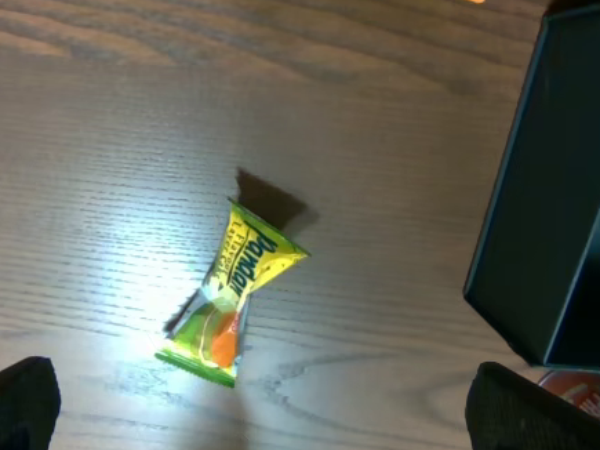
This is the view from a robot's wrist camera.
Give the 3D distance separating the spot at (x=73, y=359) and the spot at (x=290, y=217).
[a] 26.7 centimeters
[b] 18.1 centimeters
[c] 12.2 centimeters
[b]
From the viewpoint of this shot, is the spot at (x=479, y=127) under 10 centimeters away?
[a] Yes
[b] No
[b]
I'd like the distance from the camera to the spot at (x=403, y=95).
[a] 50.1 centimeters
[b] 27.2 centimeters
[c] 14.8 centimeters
[b]
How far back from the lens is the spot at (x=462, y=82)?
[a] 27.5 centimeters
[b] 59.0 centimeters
[a]
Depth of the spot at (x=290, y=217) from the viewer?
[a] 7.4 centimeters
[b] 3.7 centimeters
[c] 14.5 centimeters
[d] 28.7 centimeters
[d]
